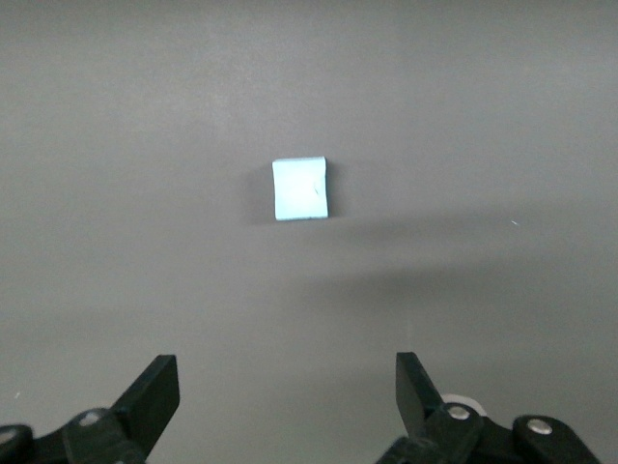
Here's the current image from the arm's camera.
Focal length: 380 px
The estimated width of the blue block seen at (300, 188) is 0.056 m.
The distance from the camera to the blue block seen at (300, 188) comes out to 0.408 m.
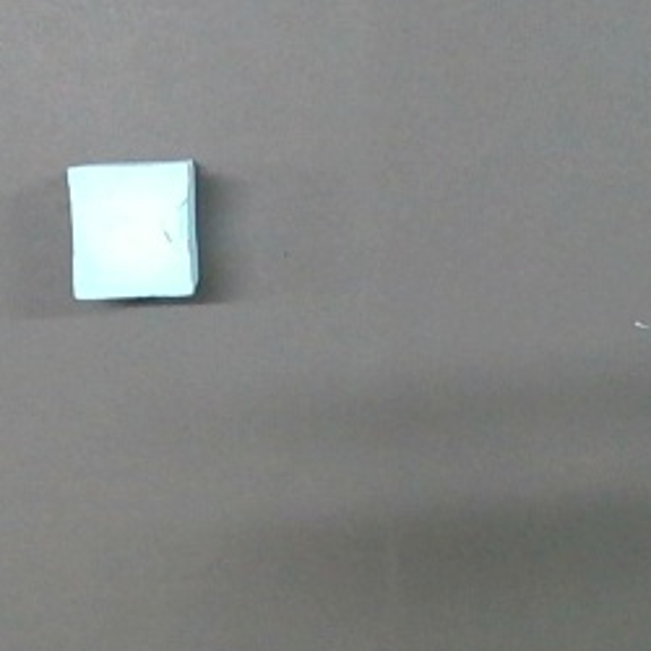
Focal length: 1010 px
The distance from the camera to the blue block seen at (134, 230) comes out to 0.482 m.
